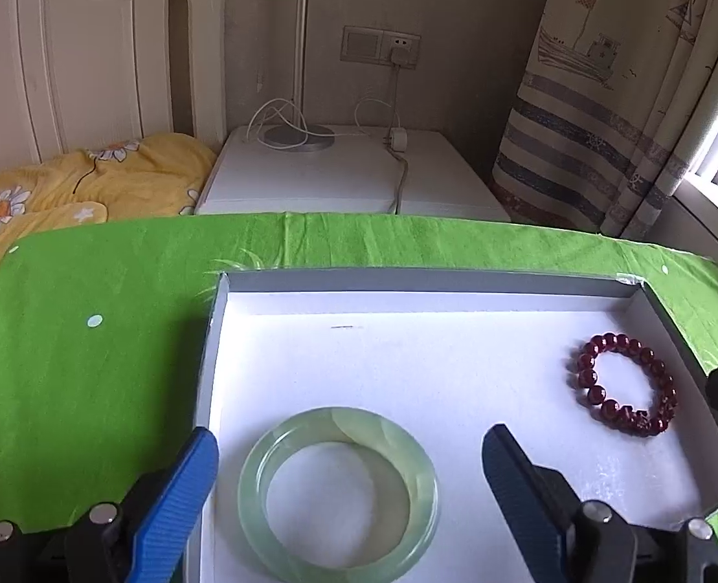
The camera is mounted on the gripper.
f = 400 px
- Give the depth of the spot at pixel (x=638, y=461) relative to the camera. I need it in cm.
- Approx. 16.8 cm
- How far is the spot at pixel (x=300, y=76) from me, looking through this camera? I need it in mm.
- Approx. 768 mm
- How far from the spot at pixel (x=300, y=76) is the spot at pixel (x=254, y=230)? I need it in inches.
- Approx. 25.4 in
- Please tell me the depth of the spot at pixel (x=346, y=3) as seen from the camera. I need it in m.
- Approx. 0.702 m
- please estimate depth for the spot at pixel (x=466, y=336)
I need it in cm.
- Approx. 22.2 cm
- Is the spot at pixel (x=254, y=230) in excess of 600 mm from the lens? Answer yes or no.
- No
